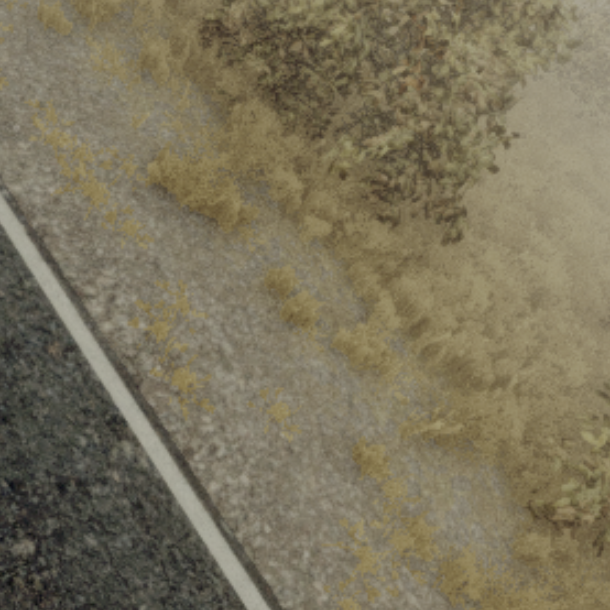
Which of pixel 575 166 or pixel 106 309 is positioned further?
pixel 575 166

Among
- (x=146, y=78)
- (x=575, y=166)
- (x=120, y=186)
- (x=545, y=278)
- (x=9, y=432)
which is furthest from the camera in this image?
(x=575, y=166)

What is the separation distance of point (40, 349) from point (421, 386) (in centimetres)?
418

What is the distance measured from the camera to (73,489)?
14.6 ft

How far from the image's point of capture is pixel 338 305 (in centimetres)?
757

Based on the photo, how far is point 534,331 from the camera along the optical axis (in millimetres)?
9115

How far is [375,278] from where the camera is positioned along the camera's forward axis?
26.2 feet

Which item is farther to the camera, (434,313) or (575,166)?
(575,166)

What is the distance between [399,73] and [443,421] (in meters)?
3.79

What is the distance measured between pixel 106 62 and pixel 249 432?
4492 mm

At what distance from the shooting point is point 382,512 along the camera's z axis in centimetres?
629

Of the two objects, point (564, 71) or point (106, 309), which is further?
point (564, 71)

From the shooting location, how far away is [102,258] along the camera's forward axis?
5922mm

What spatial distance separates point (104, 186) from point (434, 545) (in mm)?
4271

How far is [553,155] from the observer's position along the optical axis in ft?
43.5

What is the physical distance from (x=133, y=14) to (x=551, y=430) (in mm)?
6959

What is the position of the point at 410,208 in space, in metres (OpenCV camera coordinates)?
(1.34, -1.31, 9.55)

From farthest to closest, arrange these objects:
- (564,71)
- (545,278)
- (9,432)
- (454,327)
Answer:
(564,71)
(545,278)
(454,327)
(9,432)

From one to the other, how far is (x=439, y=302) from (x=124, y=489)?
4.80 m

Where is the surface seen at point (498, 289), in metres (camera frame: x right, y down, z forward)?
(2.27, -0.22, 8.93)

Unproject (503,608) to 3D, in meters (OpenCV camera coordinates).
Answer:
(1.54, 2.43, 6.13)

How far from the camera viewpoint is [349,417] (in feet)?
22.0

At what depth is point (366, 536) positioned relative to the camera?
6026 millimetres
